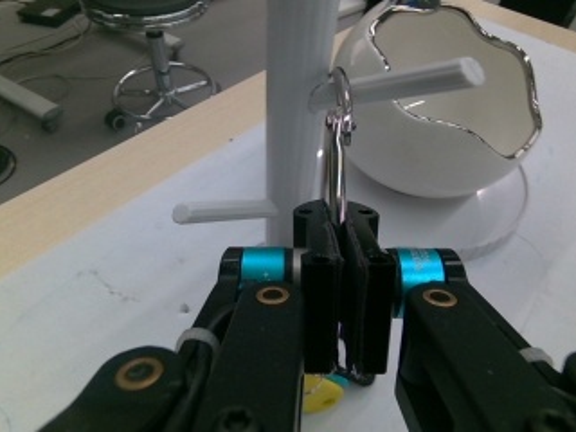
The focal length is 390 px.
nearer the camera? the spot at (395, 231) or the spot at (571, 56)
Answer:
the spot at (395, 231)
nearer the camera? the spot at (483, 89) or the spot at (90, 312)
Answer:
the spot at (90, 312)
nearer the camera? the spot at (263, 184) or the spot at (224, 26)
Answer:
the spot at (263, 184)
